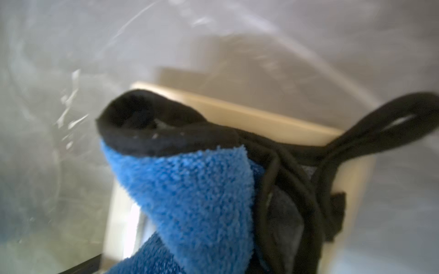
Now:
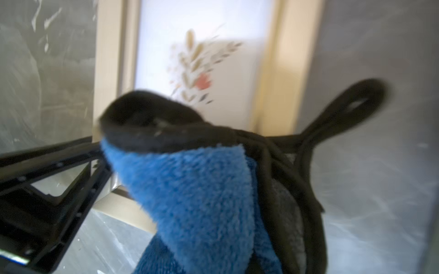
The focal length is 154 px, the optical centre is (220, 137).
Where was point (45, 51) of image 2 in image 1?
[67, 147]
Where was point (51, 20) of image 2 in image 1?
[76, 122]
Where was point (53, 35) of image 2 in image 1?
[76, 136]
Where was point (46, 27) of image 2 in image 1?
[70, 127]
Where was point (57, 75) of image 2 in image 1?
[76, 172]
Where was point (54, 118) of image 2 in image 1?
[69, 209]
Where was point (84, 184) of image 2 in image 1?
moved
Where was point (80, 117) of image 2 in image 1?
[93, 215]
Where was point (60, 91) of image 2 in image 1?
[77, 187]
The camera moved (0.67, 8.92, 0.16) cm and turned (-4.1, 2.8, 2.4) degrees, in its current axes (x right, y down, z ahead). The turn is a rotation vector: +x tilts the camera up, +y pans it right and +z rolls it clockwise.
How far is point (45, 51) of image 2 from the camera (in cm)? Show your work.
In image 1: (67, 147)
Lens distortion: small, but non-square pixels can throw off triangulation
Depth ~ 15.8 cm
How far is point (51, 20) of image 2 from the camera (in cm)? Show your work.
In image 1: (76, 122)
Lens distortion: small, but non-square pixels can throw off triangulation
Depth ~ 15.2 cm
